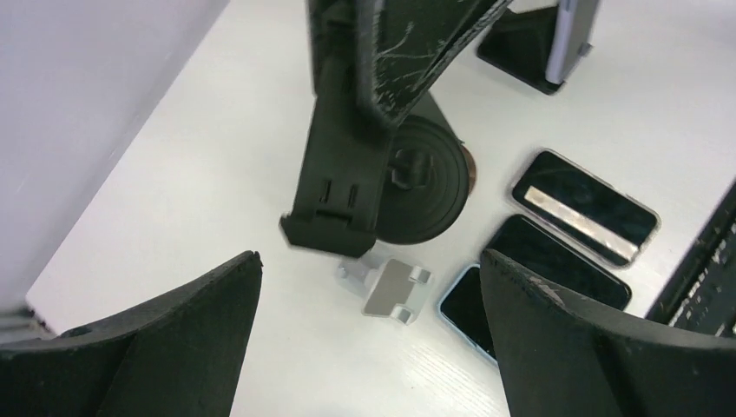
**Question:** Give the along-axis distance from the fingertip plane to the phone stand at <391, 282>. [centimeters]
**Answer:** 10.7 cm

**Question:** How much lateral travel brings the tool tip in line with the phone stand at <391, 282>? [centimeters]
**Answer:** 2.1 cm right

